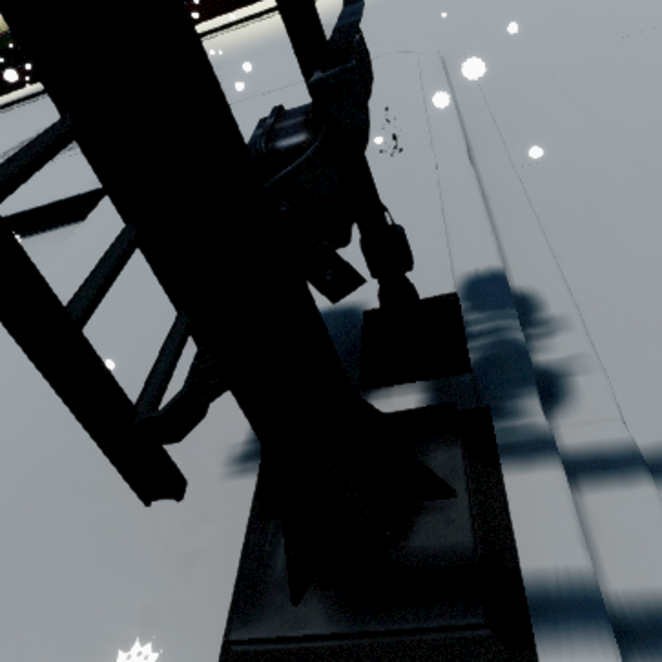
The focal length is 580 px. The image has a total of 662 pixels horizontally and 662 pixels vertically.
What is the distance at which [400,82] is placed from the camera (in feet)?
27.1

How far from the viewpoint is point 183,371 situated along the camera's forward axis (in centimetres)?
462

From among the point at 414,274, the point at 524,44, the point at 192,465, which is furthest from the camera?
the point at 524,44

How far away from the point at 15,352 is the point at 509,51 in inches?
311

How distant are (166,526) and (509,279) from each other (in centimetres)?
287

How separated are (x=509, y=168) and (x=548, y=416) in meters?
3.12

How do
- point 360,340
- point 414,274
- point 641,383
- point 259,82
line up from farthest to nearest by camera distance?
point 259,82, point 414,274, point 360,340, point 641,383

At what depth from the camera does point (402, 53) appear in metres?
9.44

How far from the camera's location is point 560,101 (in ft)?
21.8

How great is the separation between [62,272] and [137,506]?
419 centimetres

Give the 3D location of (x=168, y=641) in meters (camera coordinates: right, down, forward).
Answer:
(-0.77, 1.43, 3.05)

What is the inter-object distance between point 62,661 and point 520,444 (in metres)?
2.52

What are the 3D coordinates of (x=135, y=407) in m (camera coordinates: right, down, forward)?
(-0.66, 0.24, 2.03)

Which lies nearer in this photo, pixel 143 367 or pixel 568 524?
pixel 568 524

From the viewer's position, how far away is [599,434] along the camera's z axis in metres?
3.28

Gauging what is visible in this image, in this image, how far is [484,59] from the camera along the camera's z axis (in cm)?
864

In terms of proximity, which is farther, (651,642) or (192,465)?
(192,465)

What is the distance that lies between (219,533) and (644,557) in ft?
6.81

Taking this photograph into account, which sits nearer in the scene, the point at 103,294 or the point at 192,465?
the point at 103,294

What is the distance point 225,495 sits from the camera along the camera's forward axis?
358 cm

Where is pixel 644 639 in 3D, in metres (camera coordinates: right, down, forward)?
(1.25, 1.19, 2.59)

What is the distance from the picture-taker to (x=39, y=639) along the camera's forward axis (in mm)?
3302

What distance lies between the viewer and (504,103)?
7.13 metres
